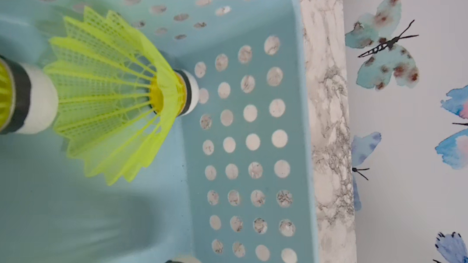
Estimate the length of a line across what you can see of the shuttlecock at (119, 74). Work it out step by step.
Real size ≈ 5.7 cm
Edge pixels: (68, 140), (147, 39)
Apparent size = sqrt((147 - 68)^2 + (140 - 39)^2) = 128 px
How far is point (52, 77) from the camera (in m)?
0.132
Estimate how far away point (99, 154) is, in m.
0.152
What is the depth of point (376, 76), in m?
0.529
